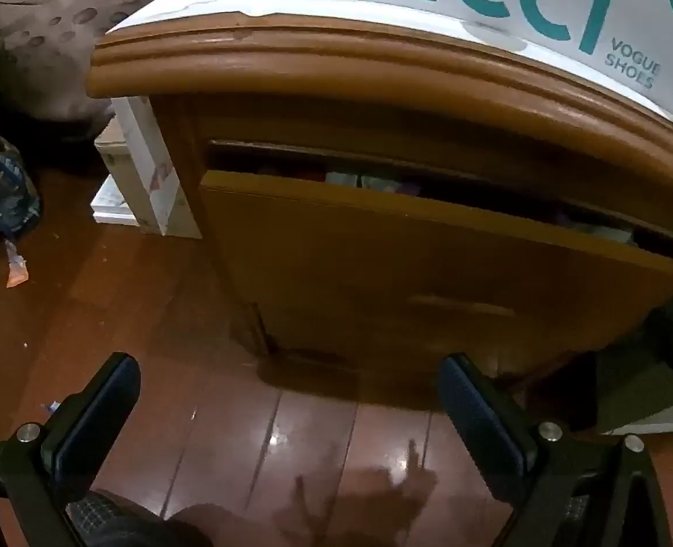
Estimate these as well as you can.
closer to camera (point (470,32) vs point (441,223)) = Point (470,32).
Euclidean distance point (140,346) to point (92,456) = 52.1 centimetres.
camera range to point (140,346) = 51.2 centimetres.
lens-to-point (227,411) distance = 47.5 centimetres.
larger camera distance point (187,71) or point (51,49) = Point (51,49).
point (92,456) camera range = 6.5 centimetres.
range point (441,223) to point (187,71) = 15.5 centimetres.
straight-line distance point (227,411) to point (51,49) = 71.5 centimetres.
